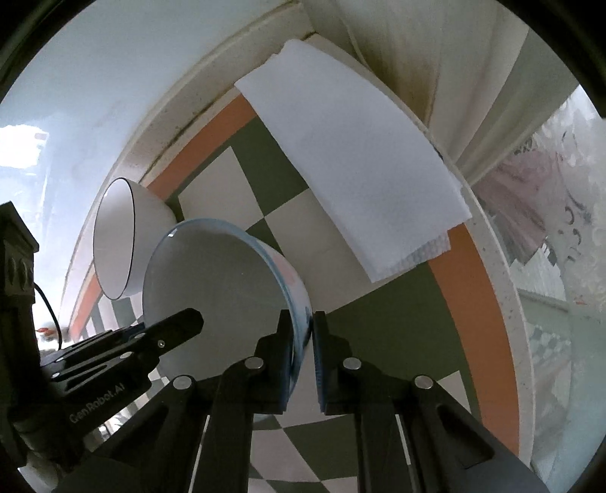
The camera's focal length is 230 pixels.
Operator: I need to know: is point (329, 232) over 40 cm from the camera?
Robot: no
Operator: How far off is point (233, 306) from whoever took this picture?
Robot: 15.5 cm
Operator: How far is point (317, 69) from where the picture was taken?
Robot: 12.4 cm
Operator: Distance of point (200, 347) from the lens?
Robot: 14.2 cm
